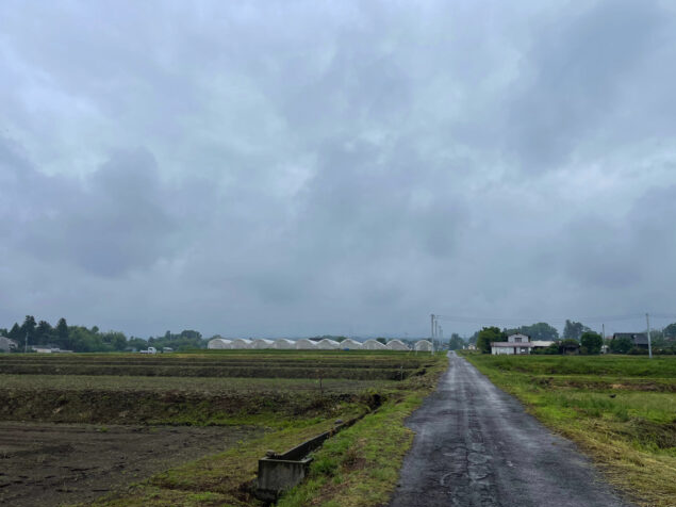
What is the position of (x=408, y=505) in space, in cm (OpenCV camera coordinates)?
(148, 535, 940)

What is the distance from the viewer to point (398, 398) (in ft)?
96.6

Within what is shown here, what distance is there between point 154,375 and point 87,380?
11823 mm

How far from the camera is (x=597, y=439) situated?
15.9 metres

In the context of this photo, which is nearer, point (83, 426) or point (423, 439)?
point (423, 439)

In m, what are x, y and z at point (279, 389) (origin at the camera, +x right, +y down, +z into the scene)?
(-4.99, 11.65, 38.09)

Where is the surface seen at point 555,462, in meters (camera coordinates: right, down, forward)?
(6.26, 6.07, 12.85)

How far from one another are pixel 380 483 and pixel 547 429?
35.1 ft

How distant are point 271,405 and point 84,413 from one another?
13205 mm

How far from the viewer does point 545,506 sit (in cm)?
925

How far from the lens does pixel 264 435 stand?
24517mm

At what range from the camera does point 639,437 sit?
17.7 metres

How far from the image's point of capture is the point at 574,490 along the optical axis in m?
10.3

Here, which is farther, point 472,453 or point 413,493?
point 472,453

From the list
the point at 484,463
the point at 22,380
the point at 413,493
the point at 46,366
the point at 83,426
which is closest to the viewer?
the point at 413,493

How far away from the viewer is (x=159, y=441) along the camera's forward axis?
22.7 meters

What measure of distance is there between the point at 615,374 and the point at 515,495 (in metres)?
60.1

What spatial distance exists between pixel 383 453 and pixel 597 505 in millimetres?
6149

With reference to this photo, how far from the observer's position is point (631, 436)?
17609mm

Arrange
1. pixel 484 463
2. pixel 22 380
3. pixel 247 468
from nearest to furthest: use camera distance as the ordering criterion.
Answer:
pixel 484 463
pixel 247 468
pixel 22 380

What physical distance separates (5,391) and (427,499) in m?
39.2

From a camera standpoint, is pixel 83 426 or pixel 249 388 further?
pixel 249 388

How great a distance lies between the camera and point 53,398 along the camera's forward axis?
3353cm
